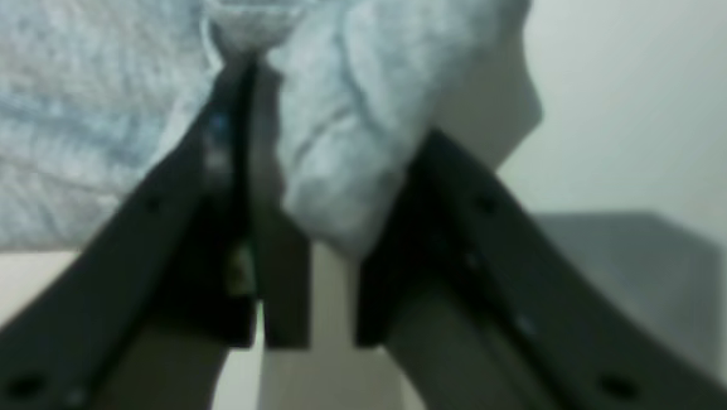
Guess how far the spot at pixel (674, 293) is from the lens.
(1) 5 inches (2) 2 inches
Answer: (1) 5 inches
Depth of the spot at pixel (712, 197) from the viewer?
(1) 2 inches (2) 4 inches (3) 17 inches (4) 9 inches
Answer: (2) 4 inches
Quick one: depth of the spot at pixel (499, 227)?
(1) 7 inches (2) 2 inches (3) 5 inches (4) 3 inches
Answer: (4) 3 inches
